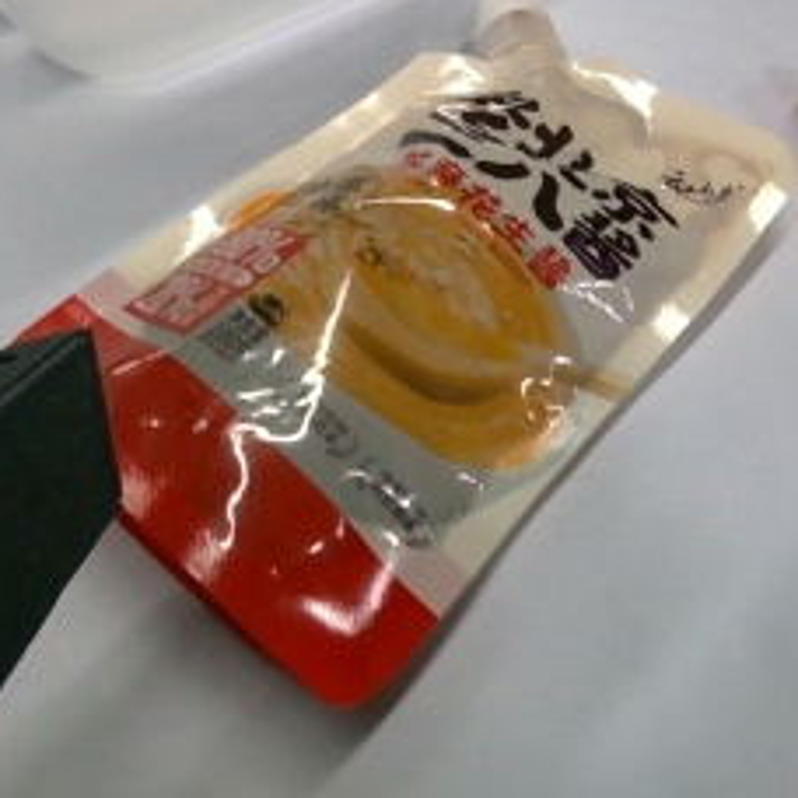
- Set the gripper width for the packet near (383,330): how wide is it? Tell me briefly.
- 3.6 in, roughly.
